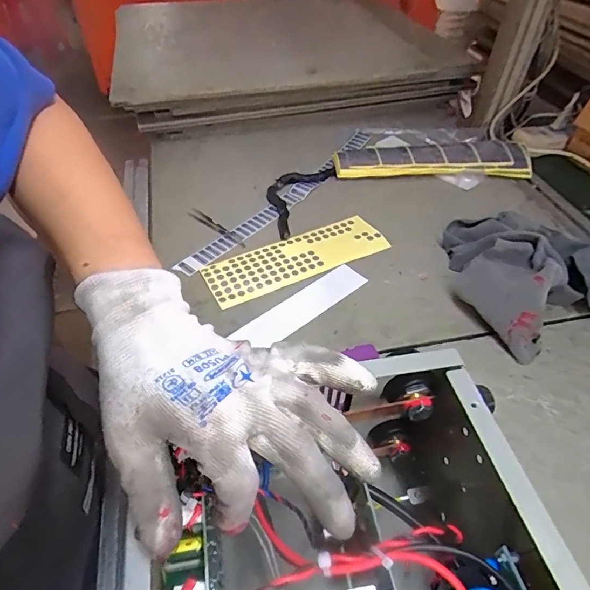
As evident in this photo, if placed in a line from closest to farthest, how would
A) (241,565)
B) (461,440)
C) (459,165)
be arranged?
(241,565), (461,440), (459,165)

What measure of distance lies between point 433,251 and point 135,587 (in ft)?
1.754

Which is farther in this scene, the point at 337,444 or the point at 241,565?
the point at 241,565

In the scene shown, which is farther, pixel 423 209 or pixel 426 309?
pixel 423 209

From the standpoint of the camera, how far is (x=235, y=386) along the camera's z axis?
0.217 m

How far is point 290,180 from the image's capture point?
0.723 metres

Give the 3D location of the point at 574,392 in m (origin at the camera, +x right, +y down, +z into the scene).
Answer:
(0.295, 0.104, 0.465)

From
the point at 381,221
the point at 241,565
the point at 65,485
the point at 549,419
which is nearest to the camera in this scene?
the point at 65,485

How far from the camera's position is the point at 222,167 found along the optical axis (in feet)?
2.436

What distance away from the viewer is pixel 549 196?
736mm

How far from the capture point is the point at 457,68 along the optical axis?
856 mm

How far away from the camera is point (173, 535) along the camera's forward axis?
20.9cm

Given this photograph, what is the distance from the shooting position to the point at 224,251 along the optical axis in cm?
60.6

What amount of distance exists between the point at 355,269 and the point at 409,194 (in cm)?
21.3

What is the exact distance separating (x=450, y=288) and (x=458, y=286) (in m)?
0.010

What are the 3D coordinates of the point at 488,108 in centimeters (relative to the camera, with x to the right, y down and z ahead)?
(37.0, -35.7, 85.4)

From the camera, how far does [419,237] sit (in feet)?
2.098

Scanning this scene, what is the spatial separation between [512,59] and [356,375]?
2.387 feet

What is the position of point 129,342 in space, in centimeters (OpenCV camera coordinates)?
(-8.8, 2.5, 22.6)

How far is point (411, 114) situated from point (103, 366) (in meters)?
0.840

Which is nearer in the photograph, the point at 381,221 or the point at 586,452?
the point at 586,452

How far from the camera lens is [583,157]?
0.790 m

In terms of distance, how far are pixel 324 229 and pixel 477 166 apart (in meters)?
0.308
